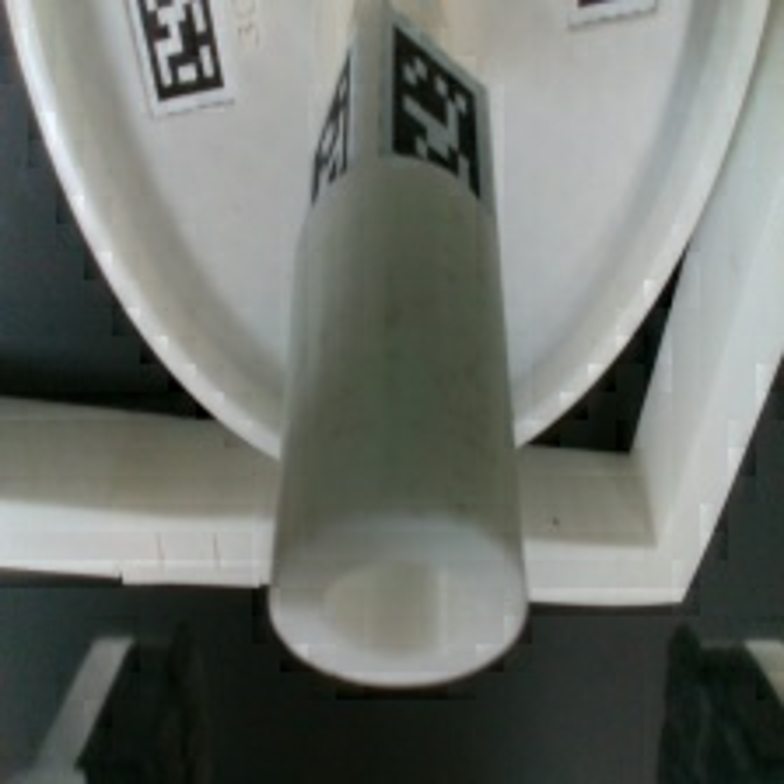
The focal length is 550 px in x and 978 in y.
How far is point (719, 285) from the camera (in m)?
0.181
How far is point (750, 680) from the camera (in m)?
0.073
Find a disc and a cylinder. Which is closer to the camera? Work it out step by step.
Disc: at (124, 229), depth: about 17.3 cm
Cylinder: at (404, 421), depth: about 8.0 cm
Comparison: 8.0 < 17.3
Closer: cylinder
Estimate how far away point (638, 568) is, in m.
0.219
